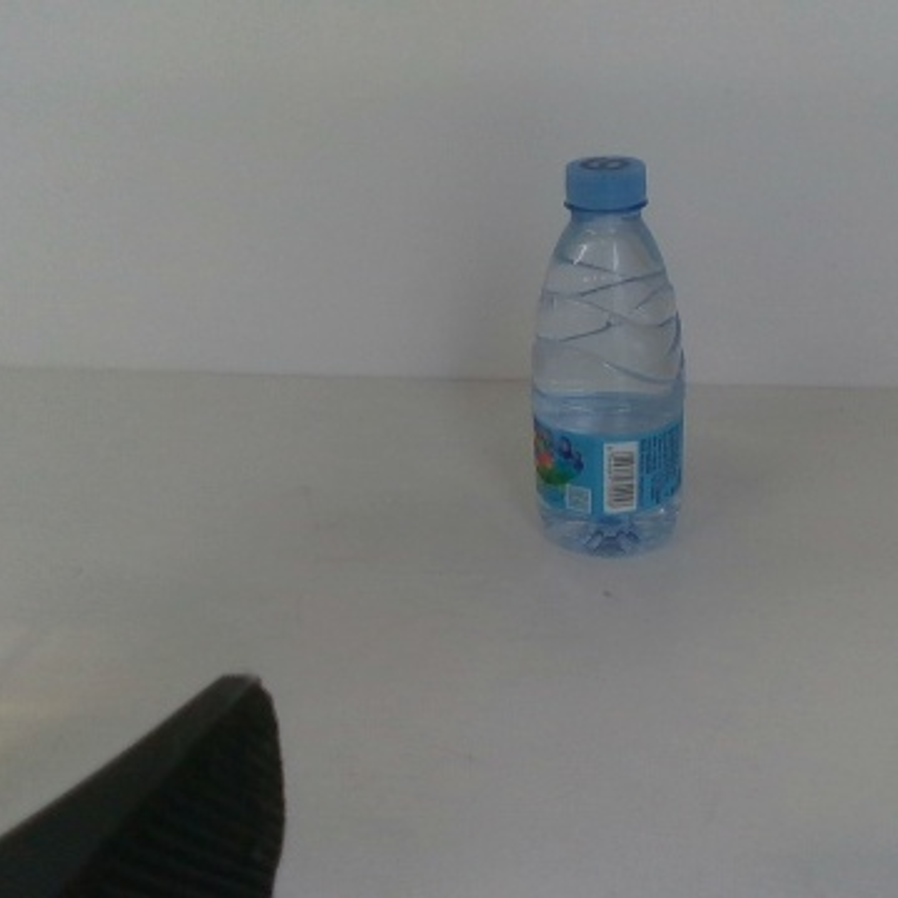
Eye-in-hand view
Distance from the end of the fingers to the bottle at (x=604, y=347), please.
34.2 centimetres
